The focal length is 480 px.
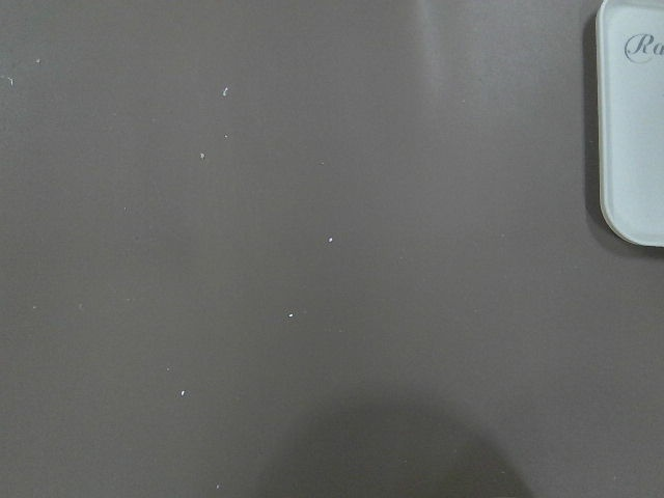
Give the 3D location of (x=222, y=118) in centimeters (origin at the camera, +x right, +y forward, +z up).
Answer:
(-8.5, 37.3, 10.3)

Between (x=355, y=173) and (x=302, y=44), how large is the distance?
0.375 feet

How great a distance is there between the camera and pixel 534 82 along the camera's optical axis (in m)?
0.394

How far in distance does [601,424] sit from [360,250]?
22.2cm

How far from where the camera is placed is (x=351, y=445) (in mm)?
346

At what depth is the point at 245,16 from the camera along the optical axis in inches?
15.21

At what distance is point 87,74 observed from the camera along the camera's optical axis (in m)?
0.371

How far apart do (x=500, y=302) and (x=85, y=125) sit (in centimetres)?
34.3

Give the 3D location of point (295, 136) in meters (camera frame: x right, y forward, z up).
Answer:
(-0.029, 0.375, 0.090)

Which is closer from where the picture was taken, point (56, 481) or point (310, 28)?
point (56, 481)

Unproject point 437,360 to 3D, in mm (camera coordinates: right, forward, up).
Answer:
(78, 358, -81)

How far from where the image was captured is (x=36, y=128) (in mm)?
363

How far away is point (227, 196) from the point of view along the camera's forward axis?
36.5cm

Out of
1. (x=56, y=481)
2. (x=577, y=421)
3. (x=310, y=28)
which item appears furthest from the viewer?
(x=310, y=28)

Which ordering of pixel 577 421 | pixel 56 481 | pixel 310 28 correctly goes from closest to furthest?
1. pixel 56 481
2. pixel 577 421
3. pixel 310 28

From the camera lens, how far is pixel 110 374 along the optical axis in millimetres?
342

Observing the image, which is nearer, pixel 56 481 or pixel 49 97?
pixel 56 481

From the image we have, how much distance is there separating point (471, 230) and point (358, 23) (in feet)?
0.627

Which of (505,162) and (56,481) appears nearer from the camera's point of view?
(56,481)

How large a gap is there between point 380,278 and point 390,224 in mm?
42

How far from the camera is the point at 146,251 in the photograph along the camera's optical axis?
1.167 ft

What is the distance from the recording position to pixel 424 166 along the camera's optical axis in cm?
37.8

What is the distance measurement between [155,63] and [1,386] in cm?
26.2
